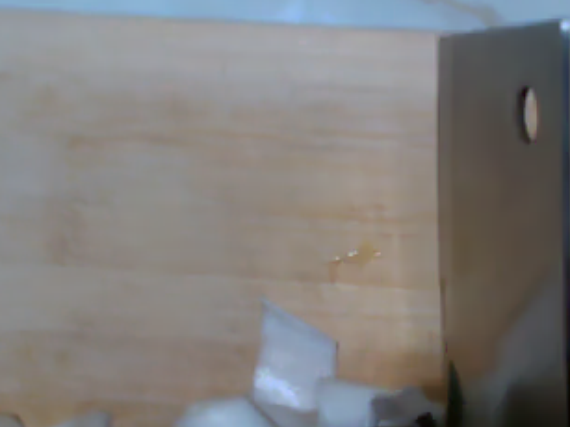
Relative to the camera, the cutting board near (132,203) sits at a depth of 26.0 centimetres.
The camera sees the spot at pixel (192,95) at a depth of 25.9 centimetres.
Looking through the camera, the spot at pixel (400,277) is about 25.3 centimetres away.
The distance from the spot at pixel (400,277) to the cutting board near (132,203) is 8.5 centimetres.
The distance from the camera to the spot at pixel (318,97) comes out to 25.6 centimetres.
The scene depth at the spot at pixel (123,353) is 26.0 centimetres.
